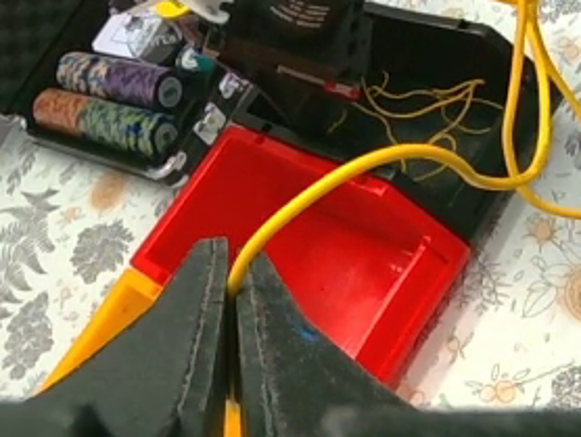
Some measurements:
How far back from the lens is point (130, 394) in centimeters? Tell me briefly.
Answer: Looks like 8.1 centimeters.
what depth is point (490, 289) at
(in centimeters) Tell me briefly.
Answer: Depth: 51.0 centimeters.
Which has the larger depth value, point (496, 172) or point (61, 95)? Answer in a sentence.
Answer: Point (61, 95) is deeper.
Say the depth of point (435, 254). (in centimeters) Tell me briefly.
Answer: 49.4 centimeters.
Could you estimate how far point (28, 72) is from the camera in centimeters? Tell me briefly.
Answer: Roughly 76.9 centimeters.
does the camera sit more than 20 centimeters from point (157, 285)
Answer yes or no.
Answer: yes
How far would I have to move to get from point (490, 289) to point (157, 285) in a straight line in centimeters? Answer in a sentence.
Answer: I get 20.8 centimeters.
